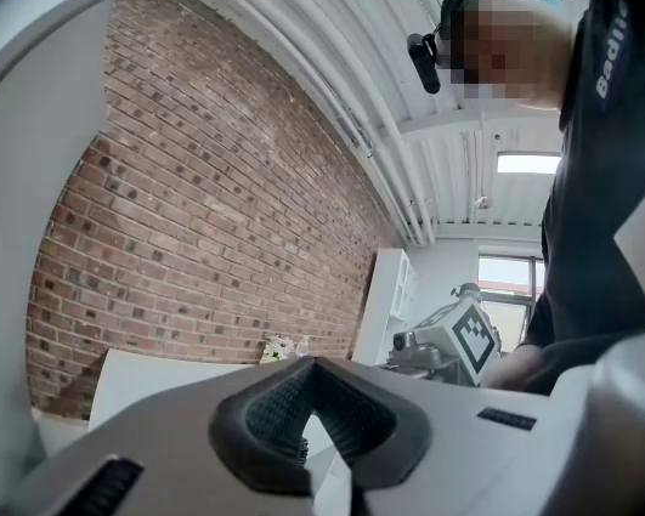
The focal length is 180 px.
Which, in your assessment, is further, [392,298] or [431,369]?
[392,298]

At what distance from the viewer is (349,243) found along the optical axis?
5.268 feet

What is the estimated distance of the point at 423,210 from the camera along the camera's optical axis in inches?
87.39

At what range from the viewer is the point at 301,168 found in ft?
3.710

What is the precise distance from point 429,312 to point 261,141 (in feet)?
9.881

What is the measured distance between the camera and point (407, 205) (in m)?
2.210

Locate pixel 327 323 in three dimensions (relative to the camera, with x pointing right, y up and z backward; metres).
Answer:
(0.041, -0.523, -1.399)

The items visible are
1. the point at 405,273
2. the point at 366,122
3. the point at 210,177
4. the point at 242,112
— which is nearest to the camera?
the point at 210,177

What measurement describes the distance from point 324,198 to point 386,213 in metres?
1.321

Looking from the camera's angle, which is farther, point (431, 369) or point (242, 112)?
point (242, 112)

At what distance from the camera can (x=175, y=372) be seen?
0.496 m

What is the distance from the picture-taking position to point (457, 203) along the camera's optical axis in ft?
7.911

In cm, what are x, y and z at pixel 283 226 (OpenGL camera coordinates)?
(-22.3, 18.4, -103.7)

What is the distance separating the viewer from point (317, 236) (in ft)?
4.184

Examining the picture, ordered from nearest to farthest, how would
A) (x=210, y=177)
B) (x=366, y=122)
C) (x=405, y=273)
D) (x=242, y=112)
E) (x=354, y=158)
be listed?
(x=210, y=177)
(x=242, y=112)
(x=366, y=122)
(x=354, y=158)
(x=405, y=273)

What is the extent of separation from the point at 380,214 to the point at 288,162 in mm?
1454

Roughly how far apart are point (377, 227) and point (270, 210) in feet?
4.759

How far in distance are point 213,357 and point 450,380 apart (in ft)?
3.070

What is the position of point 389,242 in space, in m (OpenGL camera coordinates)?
(0.911, 0.221, -2.431)

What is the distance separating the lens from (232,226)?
799mm

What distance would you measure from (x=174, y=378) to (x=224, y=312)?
1.177ft

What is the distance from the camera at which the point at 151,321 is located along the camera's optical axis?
0.522 m
